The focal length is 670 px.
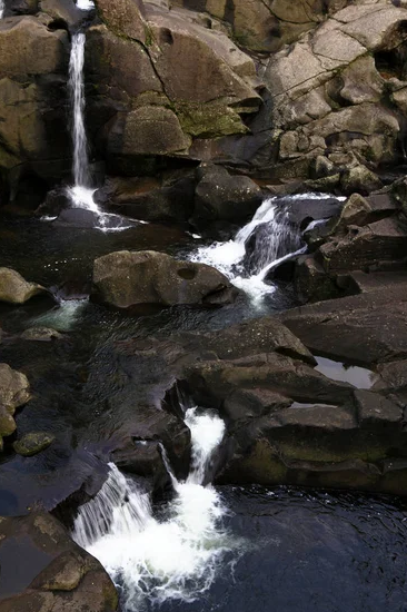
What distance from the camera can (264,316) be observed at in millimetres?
16580

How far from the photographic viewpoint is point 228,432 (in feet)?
41.9

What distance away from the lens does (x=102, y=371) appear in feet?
47.7

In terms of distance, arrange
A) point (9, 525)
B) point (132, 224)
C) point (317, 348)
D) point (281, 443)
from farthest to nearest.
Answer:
point (132, 224)
point (317, 348)
point (281, 443)
point (9, 525)

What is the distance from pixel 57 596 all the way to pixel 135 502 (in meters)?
2.92

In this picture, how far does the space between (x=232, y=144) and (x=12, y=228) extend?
8.29 meters

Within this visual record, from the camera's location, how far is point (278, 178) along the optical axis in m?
23.4

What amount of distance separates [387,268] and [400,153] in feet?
26.2

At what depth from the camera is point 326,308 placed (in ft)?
52.1

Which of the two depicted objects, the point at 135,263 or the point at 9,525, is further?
the point at 135,263

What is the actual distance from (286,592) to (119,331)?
25.6 ft

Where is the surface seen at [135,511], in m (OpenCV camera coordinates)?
(-1.16, 3.48, 11.39)

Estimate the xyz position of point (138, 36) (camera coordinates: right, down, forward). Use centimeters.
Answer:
(-219, -907, 2238)

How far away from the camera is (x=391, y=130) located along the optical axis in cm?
2397

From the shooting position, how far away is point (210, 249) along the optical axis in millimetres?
20983

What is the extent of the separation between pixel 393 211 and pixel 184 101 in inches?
343

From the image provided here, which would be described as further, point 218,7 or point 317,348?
point 218,7

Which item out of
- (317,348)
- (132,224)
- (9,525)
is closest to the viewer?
(9,525)

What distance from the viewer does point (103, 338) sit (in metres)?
15.9

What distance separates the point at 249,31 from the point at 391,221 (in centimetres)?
1291

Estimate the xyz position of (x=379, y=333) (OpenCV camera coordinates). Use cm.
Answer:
(390, 60, 1485)

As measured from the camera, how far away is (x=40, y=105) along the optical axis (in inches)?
890

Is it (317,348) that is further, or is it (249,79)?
(249,79)
